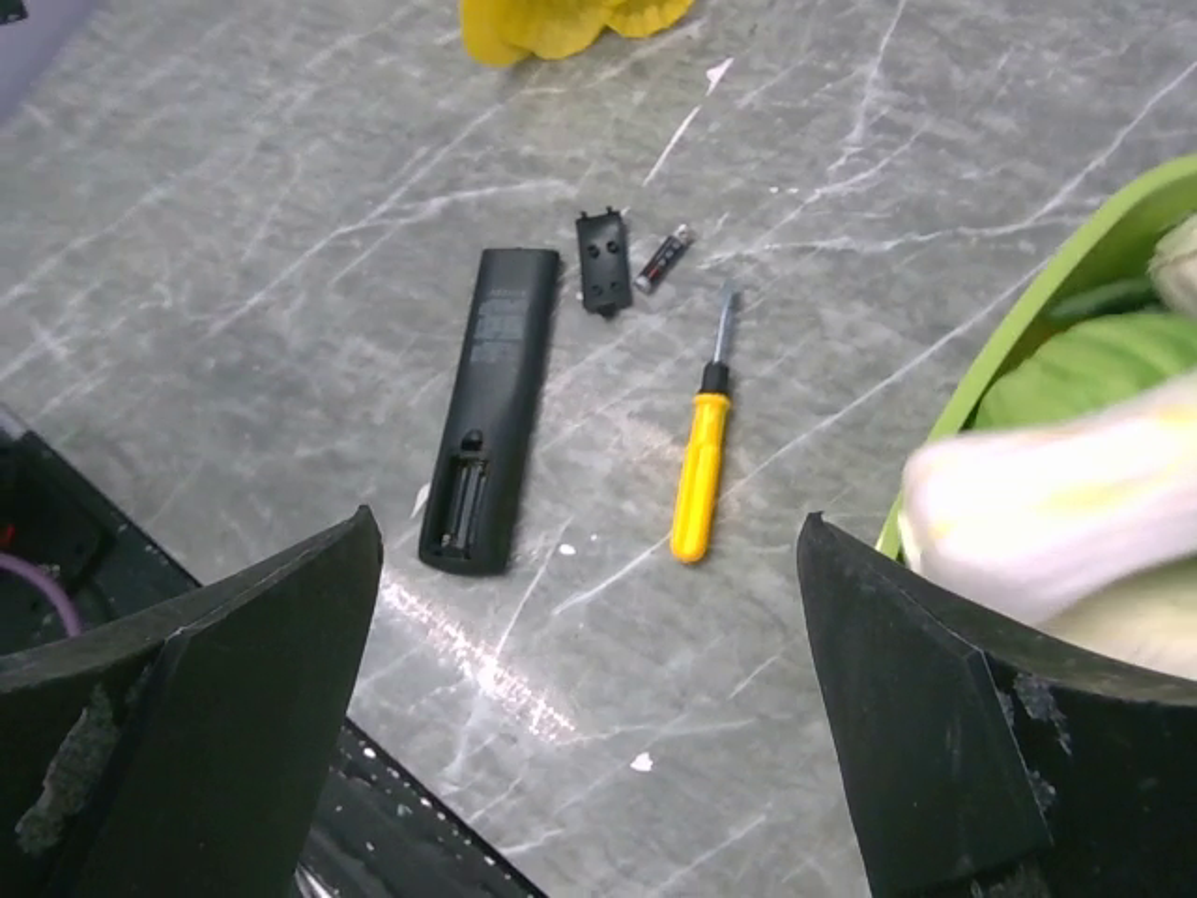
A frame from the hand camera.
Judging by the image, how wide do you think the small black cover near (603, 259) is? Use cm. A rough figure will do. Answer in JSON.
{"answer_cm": 3}
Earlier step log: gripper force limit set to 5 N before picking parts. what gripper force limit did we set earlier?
5 N
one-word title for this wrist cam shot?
Disassembly
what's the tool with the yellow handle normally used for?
turning screws
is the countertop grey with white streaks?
yes, grey with white streaks
